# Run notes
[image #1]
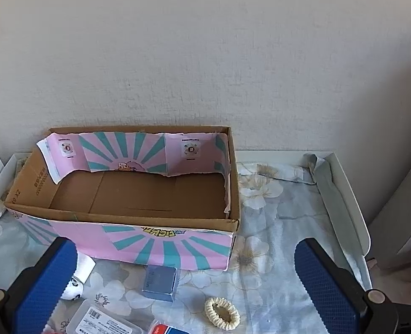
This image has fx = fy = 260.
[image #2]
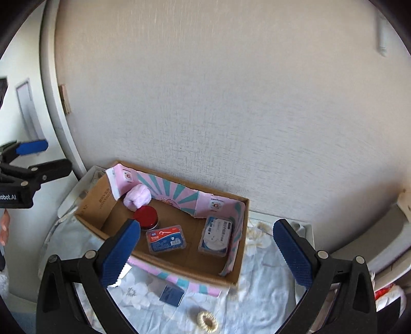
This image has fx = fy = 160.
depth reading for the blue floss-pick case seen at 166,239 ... 0.299 metres
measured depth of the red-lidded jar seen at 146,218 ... 0.312 metres
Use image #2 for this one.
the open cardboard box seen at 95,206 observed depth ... 0.282 metres
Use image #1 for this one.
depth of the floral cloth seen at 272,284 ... 0.303 metres
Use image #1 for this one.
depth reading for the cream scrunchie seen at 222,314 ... 0.274 metres
